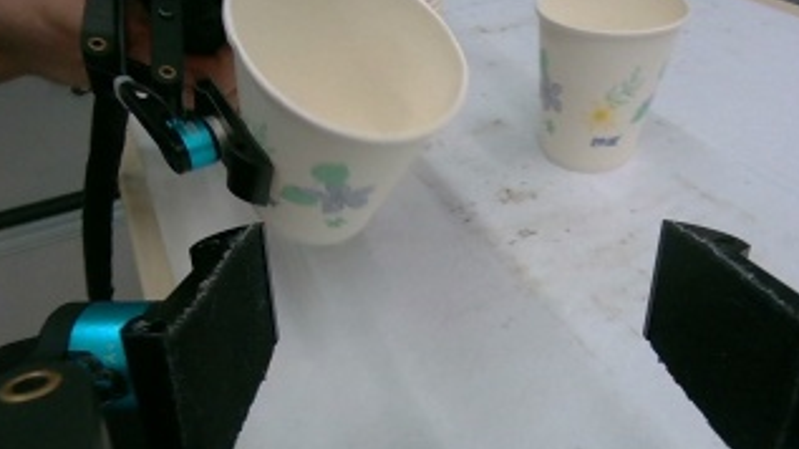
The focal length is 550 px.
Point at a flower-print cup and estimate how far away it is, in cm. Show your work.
Location: (646, 11)
Opposite edges: (540, 78), (661, 78)
Size in the image = 661 − 540 = 121 px
Actual size ≈ 5.9 cm
Distance = focal length × actual size / size in the image = 550 × 5.9 / 121 = 26.8 cm
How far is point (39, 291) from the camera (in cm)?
119.6
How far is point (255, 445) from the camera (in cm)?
20.1
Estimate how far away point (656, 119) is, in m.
0.341
